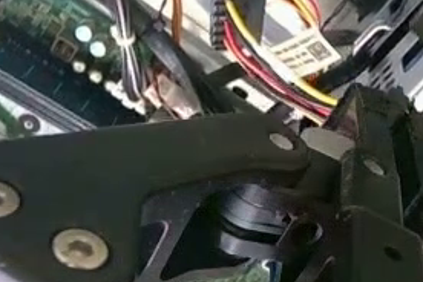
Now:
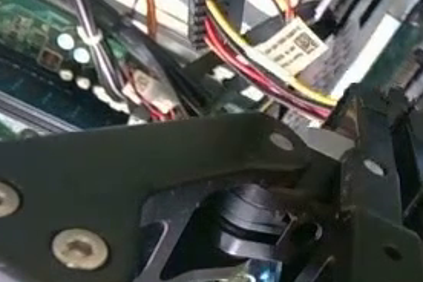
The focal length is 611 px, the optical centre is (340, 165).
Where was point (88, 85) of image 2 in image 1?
[100, 79]
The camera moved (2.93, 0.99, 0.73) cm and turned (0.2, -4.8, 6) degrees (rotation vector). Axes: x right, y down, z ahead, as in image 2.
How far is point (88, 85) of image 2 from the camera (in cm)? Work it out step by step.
Same point in image 1: (100, 79)
Lens distortion: small
Without the rotation = (100, 79) rotated by (-0.2, 4.8, -6) degrees = (150, 106)
Shift in x = 150 - 88 = 62 px
Pixels from centre = 150 - 340 = -190 px
Depth = (focal length * move right - pixels from centre * move ahead) / shift = (611 * 2.93 - (-190) * 0.73) / 62 = (1790.23 - (-138.7)) / 62 = 1928.93 / 62 = 31.1 cm
